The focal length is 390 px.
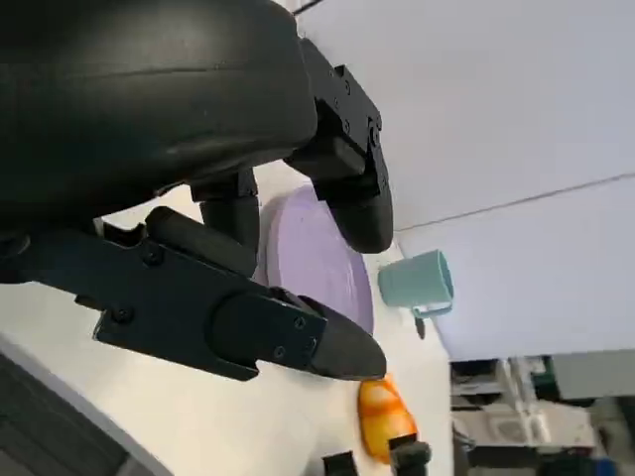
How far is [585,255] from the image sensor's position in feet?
2.089

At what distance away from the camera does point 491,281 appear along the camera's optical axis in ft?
2.393

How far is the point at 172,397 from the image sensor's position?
0.230m

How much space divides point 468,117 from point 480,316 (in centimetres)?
41.7

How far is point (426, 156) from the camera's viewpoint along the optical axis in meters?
0.628

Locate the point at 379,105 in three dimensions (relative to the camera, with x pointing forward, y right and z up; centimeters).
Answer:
(60.3, 8.8, 20.8)

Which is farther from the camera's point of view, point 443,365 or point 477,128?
point 443,365

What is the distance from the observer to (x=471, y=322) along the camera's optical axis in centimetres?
80.8

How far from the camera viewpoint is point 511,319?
30.30 inches

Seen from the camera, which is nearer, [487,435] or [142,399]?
[142,399]

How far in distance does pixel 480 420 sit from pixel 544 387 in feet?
4.229

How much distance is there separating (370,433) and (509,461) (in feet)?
11.377

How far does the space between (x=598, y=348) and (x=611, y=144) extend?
1.395ft

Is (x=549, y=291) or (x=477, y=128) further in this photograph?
(x=549, y=291)

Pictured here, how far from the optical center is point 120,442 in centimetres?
20.4

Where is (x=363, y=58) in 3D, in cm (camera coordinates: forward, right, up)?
(56.8, 6.0, 26.6)

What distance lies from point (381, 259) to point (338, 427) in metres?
0.312

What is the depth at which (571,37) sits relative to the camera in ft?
1.550

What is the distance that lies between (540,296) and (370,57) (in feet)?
1.704

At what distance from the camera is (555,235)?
0.635 meters

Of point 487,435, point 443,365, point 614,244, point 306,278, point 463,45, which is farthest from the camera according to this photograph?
point 487,435

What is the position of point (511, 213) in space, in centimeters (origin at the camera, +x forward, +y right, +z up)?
(63.7, 30.9, 4.3)

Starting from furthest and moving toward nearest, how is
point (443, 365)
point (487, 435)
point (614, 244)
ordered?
point (487, 435)
point (443, 365)
point (614, 244)
